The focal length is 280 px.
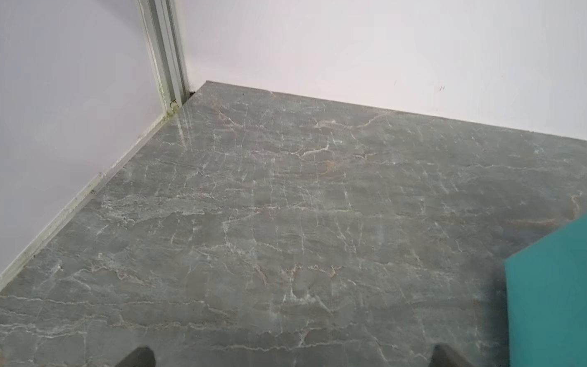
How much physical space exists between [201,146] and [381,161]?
0.215 m

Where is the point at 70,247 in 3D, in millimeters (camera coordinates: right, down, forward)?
(-183, 50, 220)

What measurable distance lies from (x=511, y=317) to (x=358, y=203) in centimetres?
14.2

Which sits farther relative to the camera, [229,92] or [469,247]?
[229,92]

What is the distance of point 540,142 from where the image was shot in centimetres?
39.6

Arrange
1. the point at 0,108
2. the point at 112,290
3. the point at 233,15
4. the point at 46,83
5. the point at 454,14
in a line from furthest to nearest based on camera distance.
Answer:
the point at 233,15
the point at 454,14
the point at 46,83
the point at 0,108
the point at 112,290

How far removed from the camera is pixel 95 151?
0.332m

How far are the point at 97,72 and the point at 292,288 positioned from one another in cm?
32.8

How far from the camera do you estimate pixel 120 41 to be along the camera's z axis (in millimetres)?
363

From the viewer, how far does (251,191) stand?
0.284 m

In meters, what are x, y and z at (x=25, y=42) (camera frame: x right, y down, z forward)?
(-0.246, -0.120, 0.257)

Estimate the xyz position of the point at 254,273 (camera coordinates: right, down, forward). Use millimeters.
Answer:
(-31, 68, 217)

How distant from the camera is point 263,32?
419mm

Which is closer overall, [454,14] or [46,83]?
[46,83]

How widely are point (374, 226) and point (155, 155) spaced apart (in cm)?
24.8

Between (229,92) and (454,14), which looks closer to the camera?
(454,14)

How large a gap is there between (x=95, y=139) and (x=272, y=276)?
27.7cm

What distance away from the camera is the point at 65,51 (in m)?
0.293

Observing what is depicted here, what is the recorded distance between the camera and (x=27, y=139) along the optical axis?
0.862ft

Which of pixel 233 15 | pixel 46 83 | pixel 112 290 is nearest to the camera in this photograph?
pixel 112 290

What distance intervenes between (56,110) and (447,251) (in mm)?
405

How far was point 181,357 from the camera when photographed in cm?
16.9

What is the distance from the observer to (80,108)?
0.314 meters
